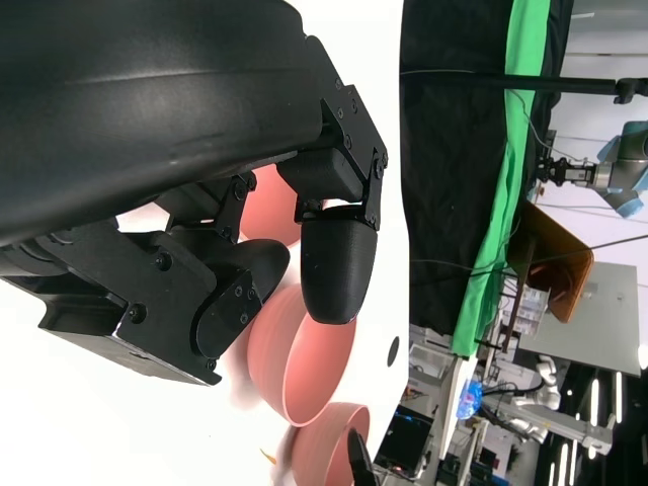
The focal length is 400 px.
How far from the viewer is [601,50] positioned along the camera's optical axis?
5.376 ft

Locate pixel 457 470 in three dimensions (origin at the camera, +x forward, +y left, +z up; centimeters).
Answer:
(360.5, -115.6, -206.1)

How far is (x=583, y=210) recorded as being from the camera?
78.47 inches

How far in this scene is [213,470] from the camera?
0.319 m

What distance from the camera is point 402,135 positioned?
850 millimetres

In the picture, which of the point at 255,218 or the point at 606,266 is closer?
the point at 255,218

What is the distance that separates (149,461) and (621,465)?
17.019ft

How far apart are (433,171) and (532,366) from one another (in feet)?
10.097

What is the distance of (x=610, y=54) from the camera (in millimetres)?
1632

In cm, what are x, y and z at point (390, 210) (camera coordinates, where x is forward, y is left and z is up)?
(58.1, -8.8, 4.8)

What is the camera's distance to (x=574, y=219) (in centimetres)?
203.9

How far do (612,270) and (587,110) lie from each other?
699 mm

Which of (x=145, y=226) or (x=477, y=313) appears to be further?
(x=477, y=313)

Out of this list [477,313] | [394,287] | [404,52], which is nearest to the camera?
[394,287]

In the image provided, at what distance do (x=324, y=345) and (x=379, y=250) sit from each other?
21.9 centimetres

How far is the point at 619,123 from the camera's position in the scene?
170.3cm

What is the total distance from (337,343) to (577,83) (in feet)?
1.964

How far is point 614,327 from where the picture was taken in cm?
141.0

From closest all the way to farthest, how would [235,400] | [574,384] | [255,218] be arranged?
[255,218]
[235,400]
[574,384]

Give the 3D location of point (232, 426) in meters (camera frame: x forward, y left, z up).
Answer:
(0.330, 0.080, -0.152)

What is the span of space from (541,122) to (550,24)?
0.892ft

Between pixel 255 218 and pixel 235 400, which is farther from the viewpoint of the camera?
pixel 235 400

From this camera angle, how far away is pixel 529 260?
3.503ft
